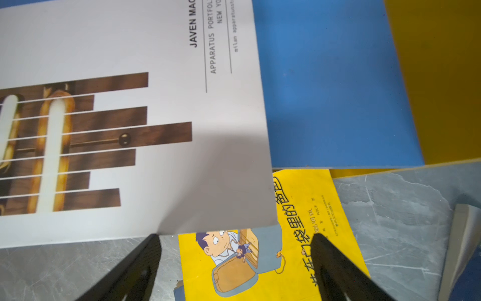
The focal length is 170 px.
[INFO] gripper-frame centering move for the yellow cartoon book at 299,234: 82mm right, then 98mm down
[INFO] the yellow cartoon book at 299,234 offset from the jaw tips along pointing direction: 77mm
